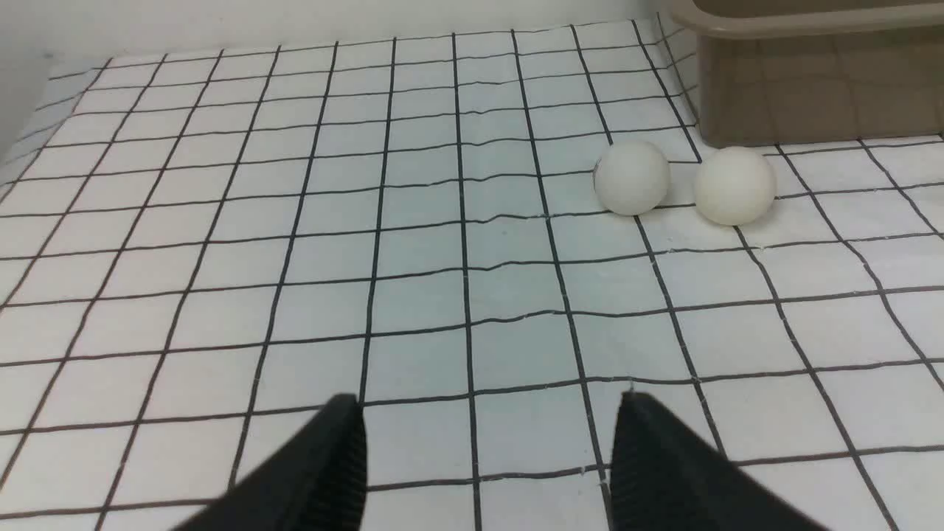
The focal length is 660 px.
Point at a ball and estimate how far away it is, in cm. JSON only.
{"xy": [630, 172], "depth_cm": 34.1}
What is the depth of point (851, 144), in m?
0.393
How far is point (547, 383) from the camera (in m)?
0.285
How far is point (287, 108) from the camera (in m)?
0.473
